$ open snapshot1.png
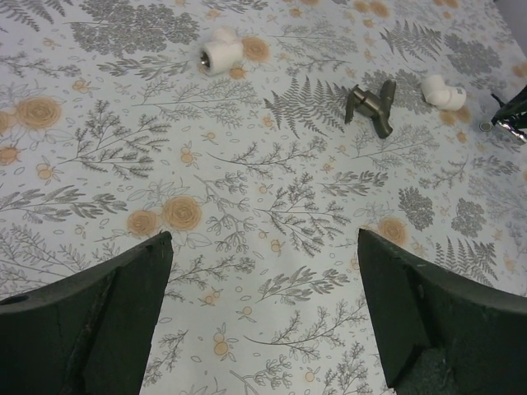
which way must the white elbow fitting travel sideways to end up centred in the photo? left
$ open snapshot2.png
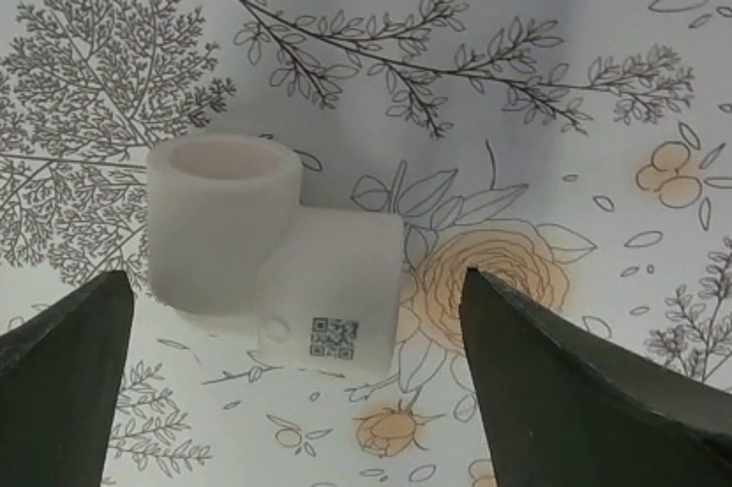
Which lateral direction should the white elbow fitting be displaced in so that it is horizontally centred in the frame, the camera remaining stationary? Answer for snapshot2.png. right
